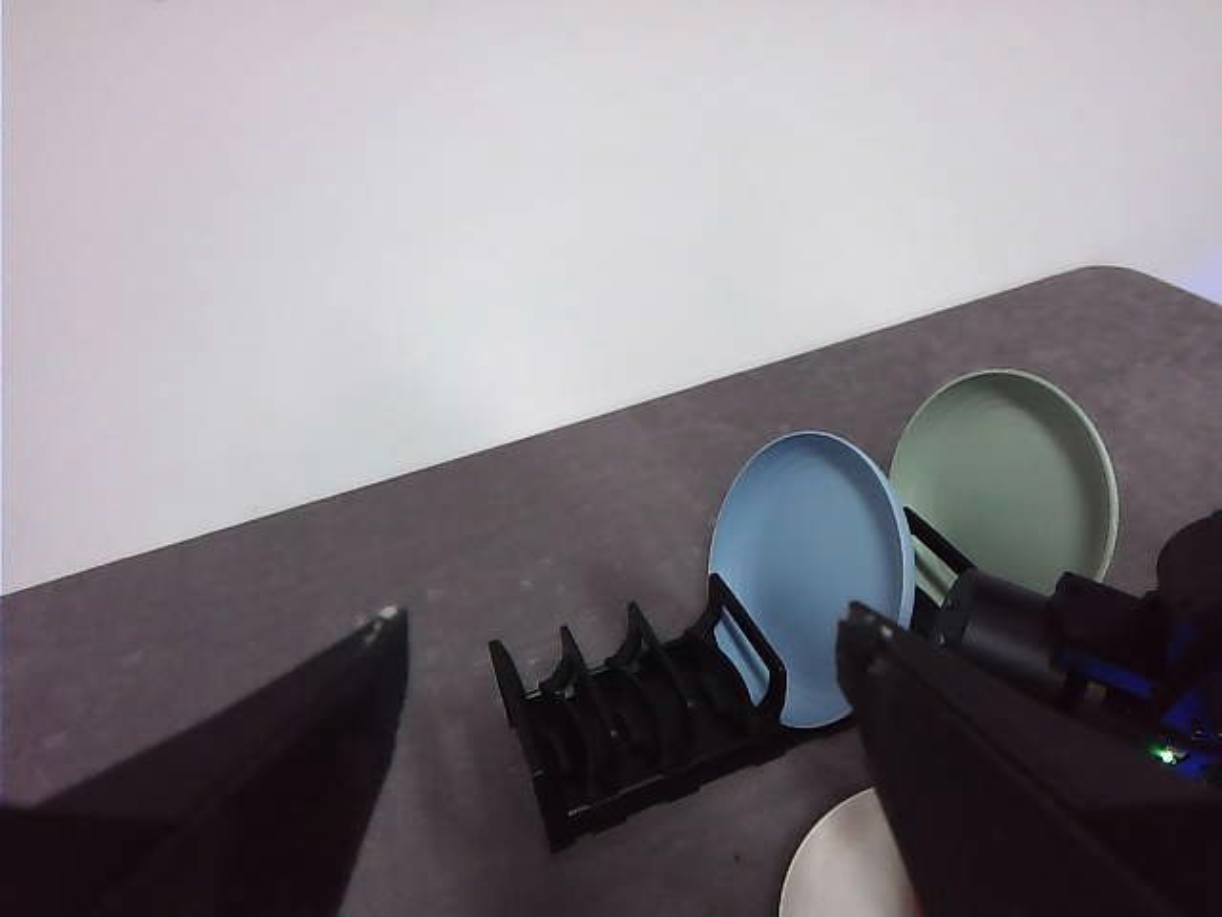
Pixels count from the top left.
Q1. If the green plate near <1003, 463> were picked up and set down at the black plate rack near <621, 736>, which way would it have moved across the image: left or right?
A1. left

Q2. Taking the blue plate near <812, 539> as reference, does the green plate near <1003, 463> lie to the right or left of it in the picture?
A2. right

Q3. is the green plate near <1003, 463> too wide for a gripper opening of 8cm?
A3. yes

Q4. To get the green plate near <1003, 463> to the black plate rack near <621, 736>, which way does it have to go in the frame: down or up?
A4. down

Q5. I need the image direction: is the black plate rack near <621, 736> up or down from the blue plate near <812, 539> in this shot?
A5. down

